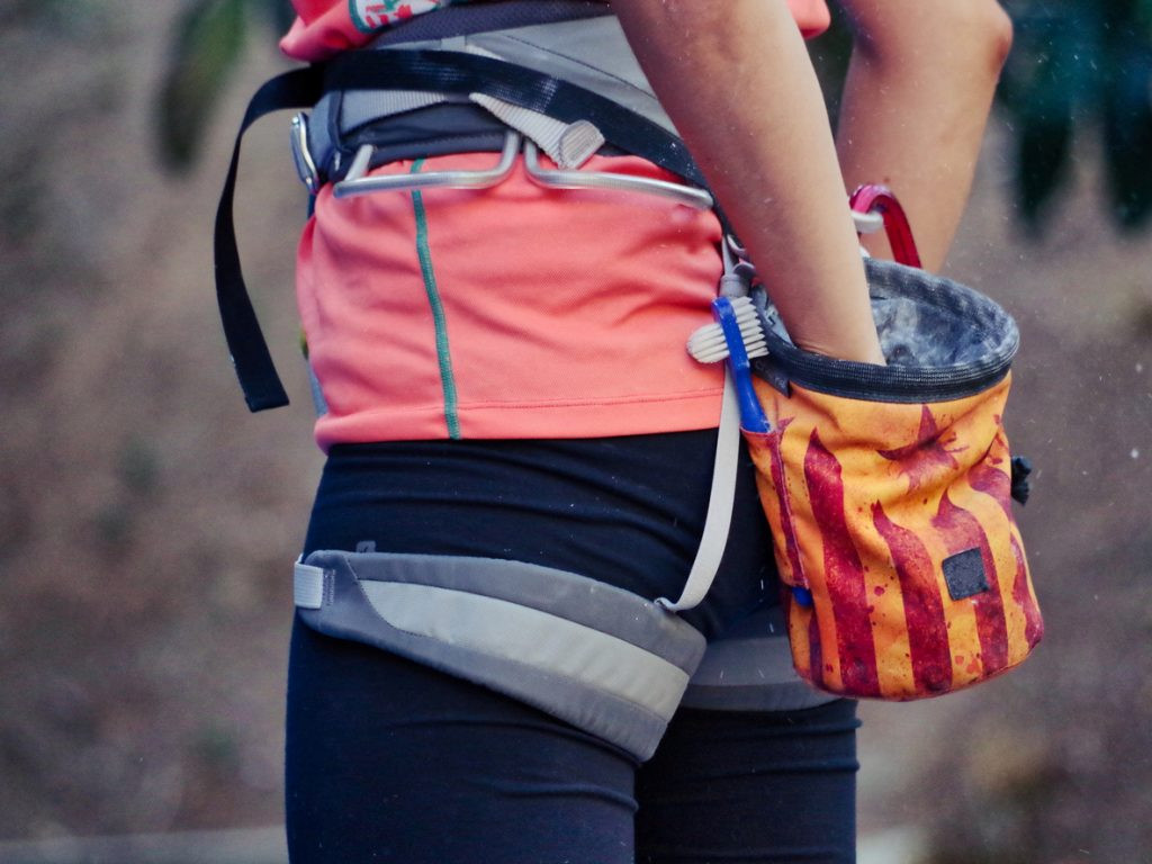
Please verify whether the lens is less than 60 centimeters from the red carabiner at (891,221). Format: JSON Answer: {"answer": false}
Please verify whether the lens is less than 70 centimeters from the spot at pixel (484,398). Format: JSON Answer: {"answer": false}
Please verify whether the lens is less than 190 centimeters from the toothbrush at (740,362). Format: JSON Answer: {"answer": true}
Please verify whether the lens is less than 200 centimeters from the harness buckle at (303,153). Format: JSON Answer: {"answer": true}
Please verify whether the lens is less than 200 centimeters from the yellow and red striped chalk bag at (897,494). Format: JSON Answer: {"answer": true}
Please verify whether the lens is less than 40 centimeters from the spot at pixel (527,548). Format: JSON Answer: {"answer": false}
